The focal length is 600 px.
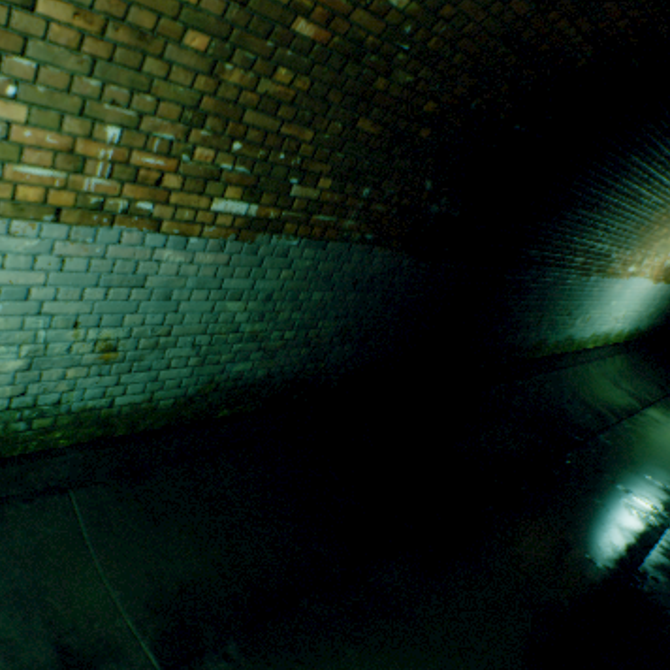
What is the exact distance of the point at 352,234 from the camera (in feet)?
16.5

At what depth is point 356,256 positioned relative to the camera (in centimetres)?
525

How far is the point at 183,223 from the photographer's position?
3761mm

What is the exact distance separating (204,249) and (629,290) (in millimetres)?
11056

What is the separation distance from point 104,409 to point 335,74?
2636mm

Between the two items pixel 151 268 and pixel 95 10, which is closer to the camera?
pixel 95 10

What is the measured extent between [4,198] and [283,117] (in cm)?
169

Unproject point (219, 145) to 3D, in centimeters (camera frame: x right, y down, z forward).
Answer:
(-69, -109, 363)

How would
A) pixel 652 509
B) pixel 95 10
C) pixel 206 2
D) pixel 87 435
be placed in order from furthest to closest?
pixel 652 509, pixel 87 435, pixel 206 2, pixel 95 10

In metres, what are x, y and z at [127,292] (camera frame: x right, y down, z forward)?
(-1.30, -0.25, 3.73)

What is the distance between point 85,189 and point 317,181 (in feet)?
5.59

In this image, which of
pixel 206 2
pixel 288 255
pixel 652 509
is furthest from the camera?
pixel 652 509

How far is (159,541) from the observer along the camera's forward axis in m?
4.15

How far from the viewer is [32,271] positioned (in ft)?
10.6

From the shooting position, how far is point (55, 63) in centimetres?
276

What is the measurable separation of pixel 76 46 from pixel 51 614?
3046mm

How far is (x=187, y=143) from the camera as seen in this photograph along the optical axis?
3.47 meters

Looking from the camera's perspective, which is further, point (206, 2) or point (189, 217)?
point (189, 217)

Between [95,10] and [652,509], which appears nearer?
[95,10]

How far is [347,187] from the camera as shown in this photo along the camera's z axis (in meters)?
4.65

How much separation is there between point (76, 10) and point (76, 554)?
3042 mm

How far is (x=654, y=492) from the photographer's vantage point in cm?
909

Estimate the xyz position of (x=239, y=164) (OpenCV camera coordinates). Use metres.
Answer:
(-0.60, -1.03, 3.82)
